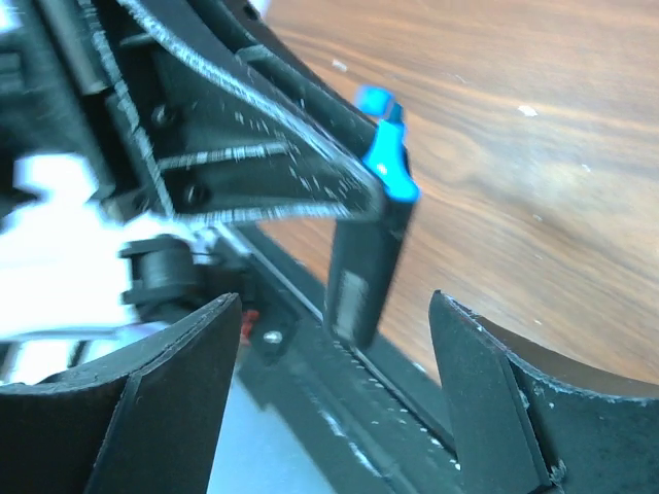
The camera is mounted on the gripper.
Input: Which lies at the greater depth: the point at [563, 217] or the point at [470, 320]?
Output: the point at [563, 217]
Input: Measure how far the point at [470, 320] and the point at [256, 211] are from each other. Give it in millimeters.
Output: 79 millimeters
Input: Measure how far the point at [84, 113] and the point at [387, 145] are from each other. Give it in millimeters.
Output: 101 millimeters
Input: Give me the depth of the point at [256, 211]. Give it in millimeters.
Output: 142 millimeters
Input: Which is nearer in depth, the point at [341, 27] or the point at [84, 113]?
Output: the point at [84, 113]
